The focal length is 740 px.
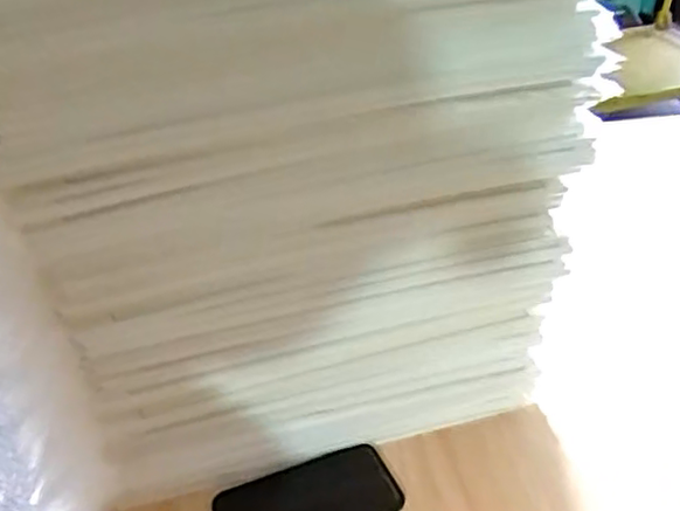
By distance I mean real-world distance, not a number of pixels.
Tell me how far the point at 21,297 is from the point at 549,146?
0.360 meters

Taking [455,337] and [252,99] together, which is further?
[455,337]

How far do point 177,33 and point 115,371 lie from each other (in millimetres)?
246

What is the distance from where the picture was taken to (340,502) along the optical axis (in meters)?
0.616

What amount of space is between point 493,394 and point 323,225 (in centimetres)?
27.1

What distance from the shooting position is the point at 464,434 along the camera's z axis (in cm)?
70.9

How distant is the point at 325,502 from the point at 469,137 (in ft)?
1.061

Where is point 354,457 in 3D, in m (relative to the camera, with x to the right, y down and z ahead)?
(0.013, 0.183, 0.650)

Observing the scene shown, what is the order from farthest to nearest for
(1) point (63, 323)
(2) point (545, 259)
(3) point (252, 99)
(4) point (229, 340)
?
(2) point (545, 259)
(4) point (229, 340)
(1) point (63, 323)
(3) point (252, 99)

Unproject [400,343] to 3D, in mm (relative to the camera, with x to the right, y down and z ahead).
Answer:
(50, 73, 604)

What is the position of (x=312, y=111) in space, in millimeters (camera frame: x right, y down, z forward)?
(-16, -82, 449)

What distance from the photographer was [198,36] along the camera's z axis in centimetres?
39.4

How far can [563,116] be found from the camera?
515 mm

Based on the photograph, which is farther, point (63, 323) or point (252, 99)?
point (63, 323)

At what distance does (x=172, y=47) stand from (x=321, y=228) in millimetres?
166

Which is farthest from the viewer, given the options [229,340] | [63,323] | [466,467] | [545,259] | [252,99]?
[466,467]

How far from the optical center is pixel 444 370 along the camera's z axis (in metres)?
0.643

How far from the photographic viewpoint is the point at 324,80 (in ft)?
1.435

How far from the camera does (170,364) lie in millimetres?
533

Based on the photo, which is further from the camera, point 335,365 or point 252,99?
point 335,365

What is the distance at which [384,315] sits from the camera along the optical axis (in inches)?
22.67

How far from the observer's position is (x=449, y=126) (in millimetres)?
495

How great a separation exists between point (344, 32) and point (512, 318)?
308mm
